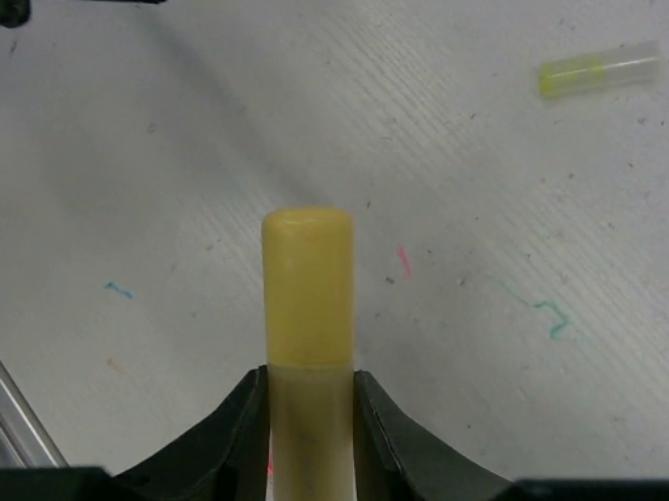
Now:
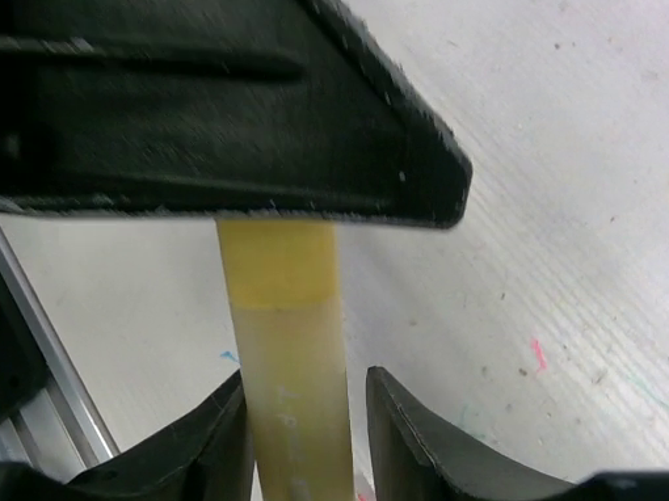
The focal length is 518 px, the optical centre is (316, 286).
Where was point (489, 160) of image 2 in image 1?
[351, 63]
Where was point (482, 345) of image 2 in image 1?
hidden
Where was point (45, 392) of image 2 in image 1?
out of view
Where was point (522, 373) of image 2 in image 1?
[389, 281]
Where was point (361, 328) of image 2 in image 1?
[234, 248]
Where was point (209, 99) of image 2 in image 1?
out of view
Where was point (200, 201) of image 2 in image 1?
moved
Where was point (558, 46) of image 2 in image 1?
out of view
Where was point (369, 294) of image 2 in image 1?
[240, 213]
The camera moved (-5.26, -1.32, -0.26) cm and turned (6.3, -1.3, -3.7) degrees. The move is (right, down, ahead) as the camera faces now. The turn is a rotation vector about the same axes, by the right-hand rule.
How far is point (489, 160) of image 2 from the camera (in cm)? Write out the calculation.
Same point in image 1: (351, 63)
Lens distortion: small
Corrected for the turn = (351, 63) rotated by (-6.3, 1.3, 3.7) degrees = (373, 130)
Disparity in x = 373 − 489 = -116 px
Pixels from centre = 373 − 316 = 57 px
Depth = (focal length × move right − pixels from centre × move ahead) ÷ disparity = (518 × (-5.26) − 57 × (-0.26)) ÷ (-116) = (-2724.68 − (-14.82)) ÷ (-116) = -2709.86 ÷ (-116) = 23.4 cm
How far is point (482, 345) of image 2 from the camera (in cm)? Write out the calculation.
Same point in image 1: hidden, so can't triangulate
Estimated depth ≈ 22.4 cm
